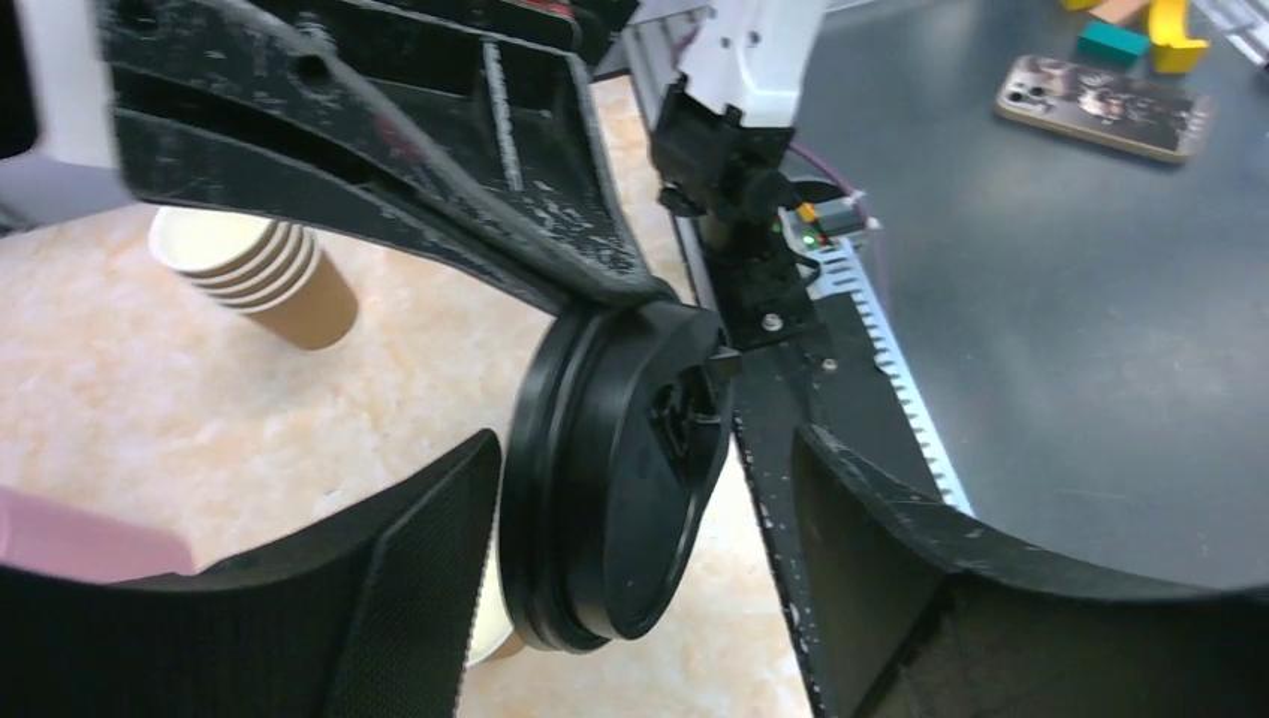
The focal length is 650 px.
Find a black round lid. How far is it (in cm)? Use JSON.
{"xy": [618, 440], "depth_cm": 11.8}
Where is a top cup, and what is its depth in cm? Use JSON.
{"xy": [204, 243], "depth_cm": 42.5}
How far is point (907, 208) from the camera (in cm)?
52.8
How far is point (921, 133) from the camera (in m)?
0.563
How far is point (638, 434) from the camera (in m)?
0.130
